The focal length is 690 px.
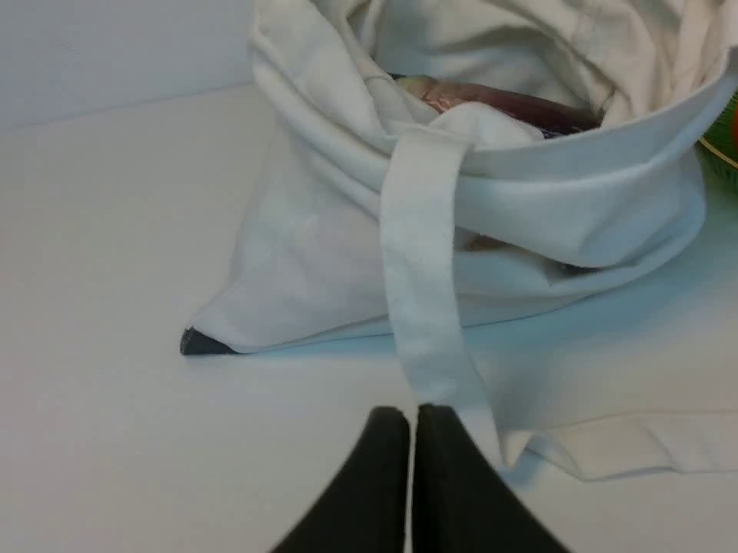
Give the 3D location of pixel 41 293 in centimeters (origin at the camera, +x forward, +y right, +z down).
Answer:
(38.4, -17.7, 0.9)

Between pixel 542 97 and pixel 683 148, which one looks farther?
pixel 542 97

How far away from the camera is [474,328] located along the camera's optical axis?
0.325 meters

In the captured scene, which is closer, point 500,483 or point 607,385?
point 500,483

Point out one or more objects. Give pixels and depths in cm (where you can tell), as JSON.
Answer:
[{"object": "purple eggplant", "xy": [509, 104]}, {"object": "off-white cloth bag", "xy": [486, 191], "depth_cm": 22.9}, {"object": "bag strap", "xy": [423, 283], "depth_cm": 21.9}]

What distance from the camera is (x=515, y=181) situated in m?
0.227

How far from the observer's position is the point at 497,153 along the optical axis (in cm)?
21.7

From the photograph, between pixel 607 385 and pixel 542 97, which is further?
pixel 542 97

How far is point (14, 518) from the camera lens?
10.94 inches

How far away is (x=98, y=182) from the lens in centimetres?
46.6

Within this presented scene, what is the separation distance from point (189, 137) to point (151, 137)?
0.095 ft

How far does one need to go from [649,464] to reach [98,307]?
0.277 meters

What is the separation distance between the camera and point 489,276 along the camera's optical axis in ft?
0.881

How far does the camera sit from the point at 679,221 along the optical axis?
0.907ft

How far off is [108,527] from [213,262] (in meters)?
0.156

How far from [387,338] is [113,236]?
0.624 ft

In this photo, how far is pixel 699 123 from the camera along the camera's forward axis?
23.3 cm

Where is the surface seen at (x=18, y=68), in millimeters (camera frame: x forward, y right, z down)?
(522, -255, -152)
